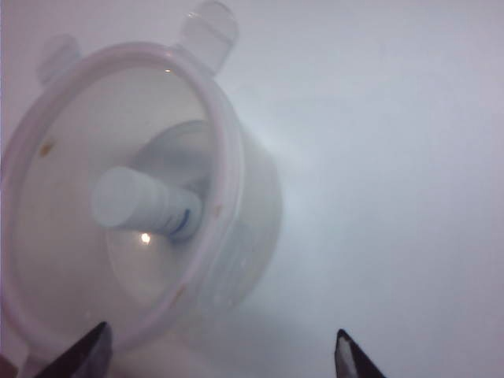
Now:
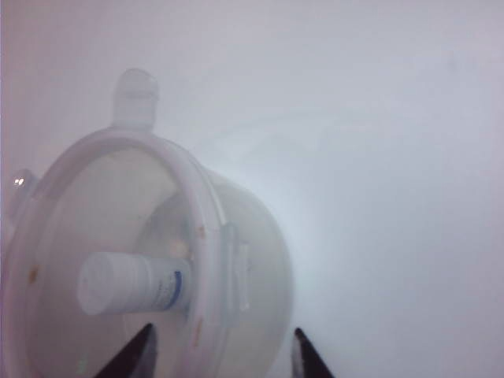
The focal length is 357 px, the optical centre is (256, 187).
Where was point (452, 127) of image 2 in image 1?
[378, 92]
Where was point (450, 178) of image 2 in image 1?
[376, 133]
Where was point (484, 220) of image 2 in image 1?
[401, 166]
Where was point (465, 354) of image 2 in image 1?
[385, 272]
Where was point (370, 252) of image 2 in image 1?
[312, 197]
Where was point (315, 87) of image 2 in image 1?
[267, 58]
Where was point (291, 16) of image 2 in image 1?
out of view
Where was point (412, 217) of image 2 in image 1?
[346, 167]
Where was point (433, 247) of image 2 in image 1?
[362, 190]
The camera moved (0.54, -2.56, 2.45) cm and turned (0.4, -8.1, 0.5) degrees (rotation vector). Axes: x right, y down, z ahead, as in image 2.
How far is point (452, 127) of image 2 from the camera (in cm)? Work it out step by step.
In image 1: (378, 92)
Lens distortion: small
Without the rotation = (378, 92) rotated by (-0.4, 8.1, -0.5) degrees = (436, 88)
Shift in y = 88 - 127 = -39 px
Pixels from centre = 88 - 187 = -99 px
Depth = (focal length · move down - pixels from centre · move ahead) / shift = (357 · (-2.56) - (-99) · 2.45) / (-39) = (-913.92 - (-242.55)) / (-39) = -671.37 / (-39) = 17.2 cm
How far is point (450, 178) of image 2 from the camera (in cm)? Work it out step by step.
In image 1: (376, 133)
Lens distortion: small
Without the rotation = (376, 133) rotated by (-0.4, 8.1, -0.5) degrees = (435, 131)
Shift in y = 131 - 178 = -47 px
Pixels from centre = 131 - 187 = -56 px
Depth = (focal length · move down - pixels from centre · move ahead) / shift = (357 · (-2.56) - (-56) · 2.45) / (-47) = (-913.92 - (-137.2)) / (-47) = -776.72 / (-47) = 16.5 cm
